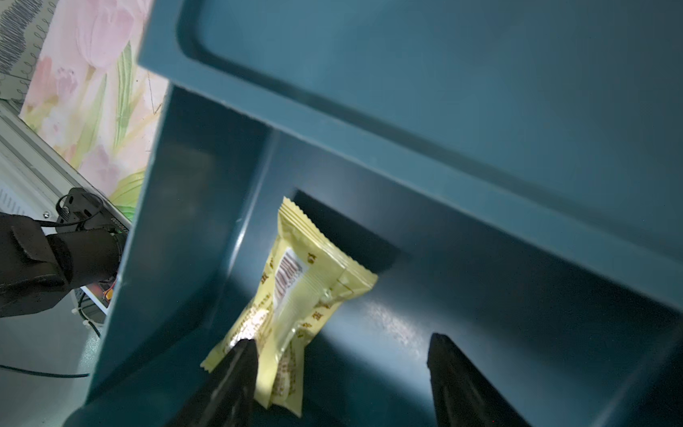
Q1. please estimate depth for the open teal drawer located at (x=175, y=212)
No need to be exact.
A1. about 10 centimetres

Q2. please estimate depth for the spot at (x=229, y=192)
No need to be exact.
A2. about 12 centimetres

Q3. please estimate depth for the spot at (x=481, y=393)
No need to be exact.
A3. about 7 centimetres

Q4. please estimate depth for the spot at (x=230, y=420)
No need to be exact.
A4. about 8 centimetres

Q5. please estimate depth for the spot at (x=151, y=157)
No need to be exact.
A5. about 8 centimetres

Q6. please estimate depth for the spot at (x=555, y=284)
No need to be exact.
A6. about 10 centimetres

